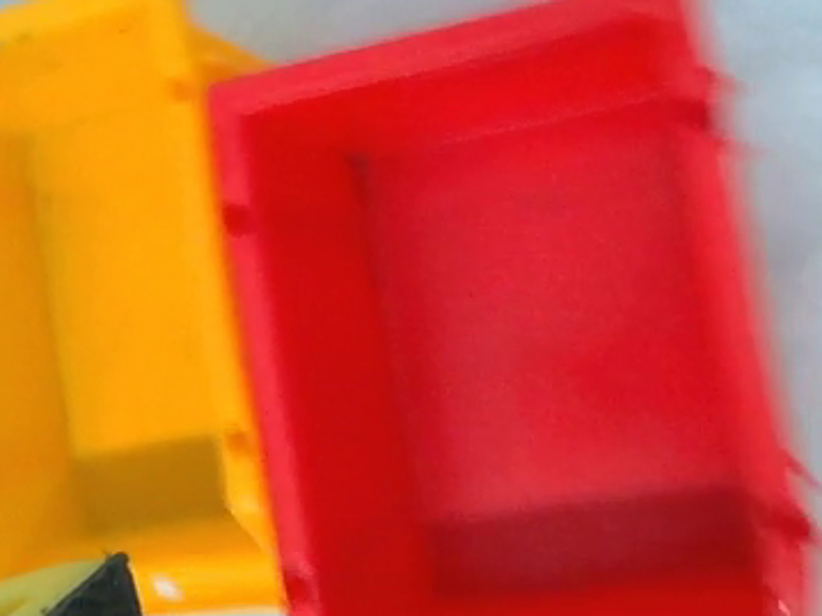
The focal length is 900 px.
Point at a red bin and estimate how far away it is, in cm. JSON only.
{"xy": [525, 353], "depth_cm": 27.9}
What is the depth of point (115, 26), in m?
0.241
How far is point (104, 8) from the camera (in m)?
0.232
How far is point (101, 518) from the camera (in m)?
0.312
